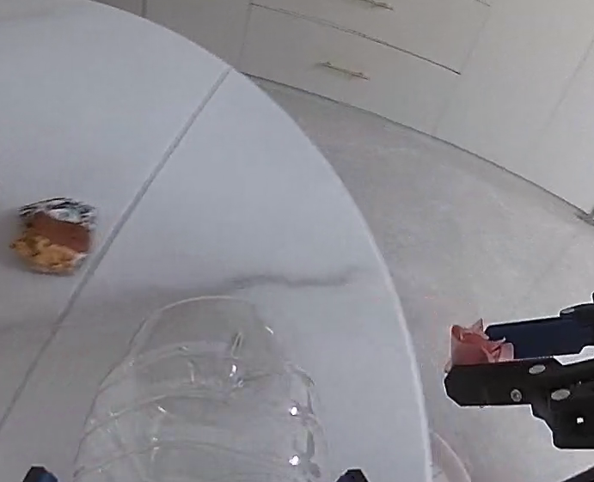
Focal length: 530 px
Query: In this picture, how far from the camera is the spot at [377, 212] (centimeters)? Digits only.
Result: 165.6
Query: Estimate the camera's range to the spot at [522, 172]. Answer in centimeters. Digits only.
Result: 203.5
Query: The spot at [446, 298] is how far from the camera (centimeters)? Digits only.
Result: 148.0
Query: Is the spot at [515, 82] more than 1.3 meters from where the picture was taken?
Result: Yes
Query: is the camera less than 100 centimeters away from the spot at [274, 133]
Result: Yes
